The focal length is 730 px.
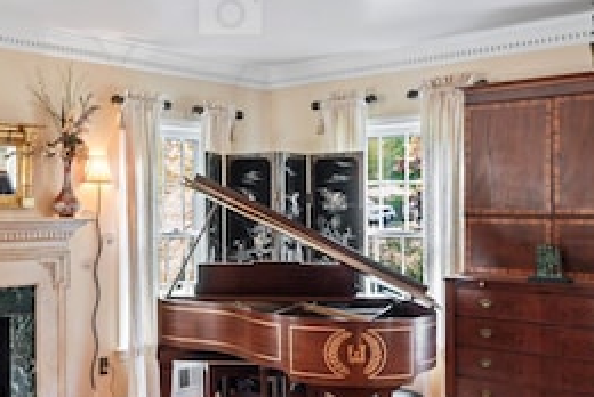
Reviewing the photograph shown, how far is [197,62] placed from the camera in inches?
224

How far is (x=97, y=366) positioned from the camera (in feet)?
16.1

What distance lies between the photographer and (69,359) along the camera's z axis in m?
4.72

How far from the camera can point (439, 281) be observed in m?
5.32

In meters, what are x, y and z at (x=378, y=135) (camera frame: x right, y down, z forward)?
(0.57, -0.48, 5.90)

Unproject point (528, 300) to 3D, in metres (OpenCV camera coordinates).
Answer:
(1.28, 0.59, 4.61)

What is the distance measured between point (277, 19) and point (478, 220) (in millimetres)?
1798

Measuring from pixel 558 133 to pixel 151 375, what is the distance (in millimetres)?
3060

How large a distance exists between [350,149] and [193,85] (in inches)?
51.6

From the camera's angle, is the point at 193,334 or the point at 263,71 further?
the point at 263,71

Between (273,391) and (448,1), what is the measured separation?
10.3ft

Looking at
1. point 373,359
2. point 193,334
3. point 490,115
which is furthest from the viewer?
point 490,115

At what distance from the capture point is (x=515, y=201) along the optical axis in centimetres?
488

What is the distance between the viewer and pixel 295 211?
229 inches

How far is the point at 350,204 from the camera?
18.9 feet

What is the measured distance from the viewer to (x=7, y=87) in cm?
440

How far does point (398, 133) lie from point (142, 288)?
7.39 ft

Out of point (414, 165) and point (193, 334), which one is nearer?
point (193, 334)

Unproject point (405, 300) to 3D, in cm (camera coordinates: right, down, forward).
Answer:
(61, 61, 461)

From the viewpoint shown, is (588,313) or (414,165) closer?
(588,313)

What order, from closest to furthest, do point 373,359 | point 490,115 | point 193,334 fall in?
point 373,359 < point 193,334 < point 490,115

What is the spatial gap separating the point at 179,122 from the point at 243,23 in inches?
47.3

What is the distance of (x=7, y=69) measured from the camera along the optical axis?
4.40 meters
